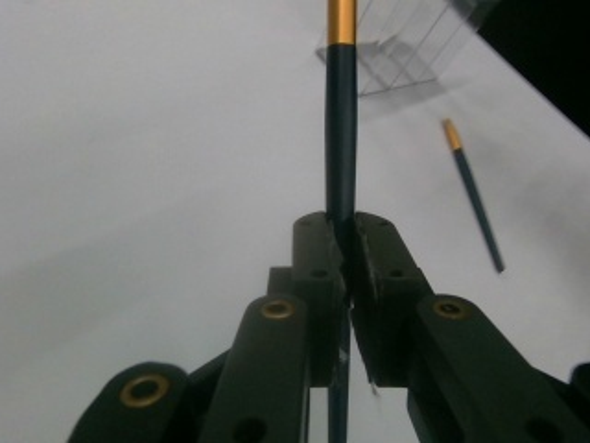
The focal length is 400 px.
Compute the depth of pixel <286, 26> in camera coordinates. Give it in inches. No need to be exact. -> 13 inches
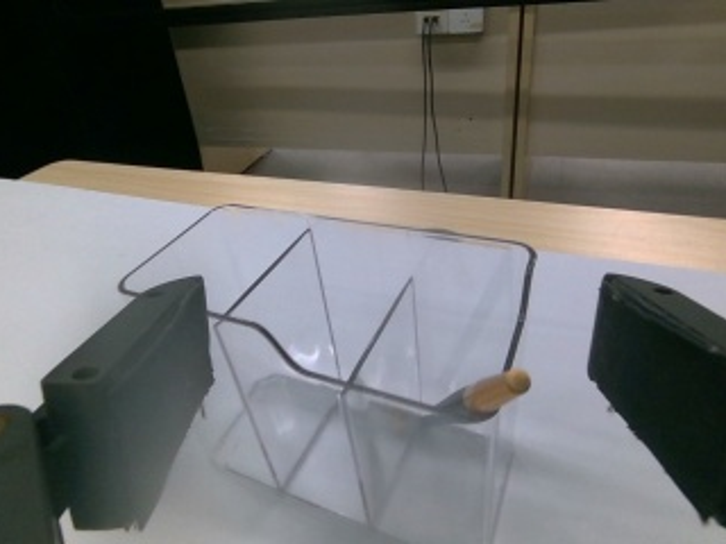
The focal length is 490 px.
Compute the depth of pixel <708, 406> in camera coordinates. Give it in inches. No need to be exact. -> 3 inches
